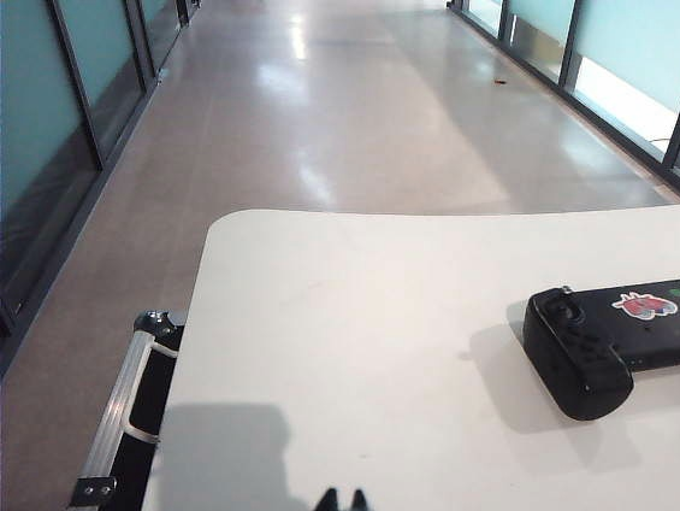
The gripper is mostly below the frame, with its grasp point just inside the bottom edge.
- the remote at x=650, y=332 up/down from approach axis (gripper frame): 150 mm down
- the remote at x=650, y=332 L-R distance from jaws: 200 mm right
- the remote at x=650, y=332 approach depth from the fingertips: 287 mm
